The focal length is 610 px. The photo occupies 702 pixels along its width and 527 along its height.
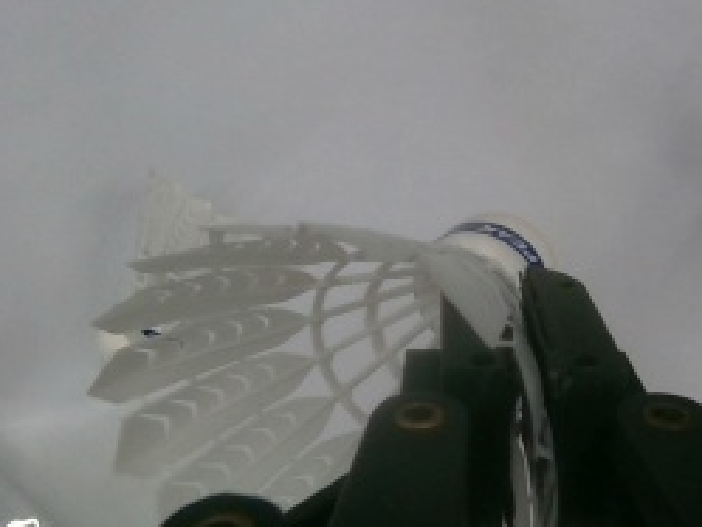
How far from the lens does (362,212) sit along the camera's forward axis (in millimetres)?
317

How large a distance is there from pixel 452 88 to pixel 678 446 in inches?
12.33

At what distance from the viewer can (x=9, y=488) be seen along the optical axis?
259 millimetres

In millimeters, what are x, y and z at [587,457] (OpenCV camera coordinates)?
(30, 25, 74)

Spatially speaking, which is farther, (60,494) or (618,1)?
(618,1)

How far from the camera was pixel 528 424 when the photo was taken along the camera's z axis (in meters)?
0.082

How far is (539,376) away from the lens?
0.084 meters

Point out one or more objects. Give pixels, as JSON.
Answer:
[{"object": "white shuttlecock", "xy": [277, 339]}, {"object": "blue band", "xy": [503, 232]}]

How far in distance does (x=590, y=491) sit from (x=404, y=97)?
0.968 ft

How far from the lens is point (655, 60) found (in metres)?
0.377

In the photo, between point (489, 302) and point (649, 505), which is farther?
point (489, 302)

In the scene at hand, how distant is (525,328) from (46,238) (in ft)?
0.829

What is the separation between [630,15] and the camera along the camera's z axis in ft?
1.267

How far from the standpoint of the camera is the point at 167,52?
1.089 feet

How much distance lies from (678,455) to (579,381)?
0.016m

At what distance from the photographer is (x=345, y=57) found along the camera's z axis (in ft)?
1.134

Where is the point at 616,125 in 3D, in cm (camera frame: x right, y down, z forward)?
(16.2, -8.5, 35.6)

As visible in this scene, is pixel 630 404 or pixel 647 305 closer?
pixel 630 404
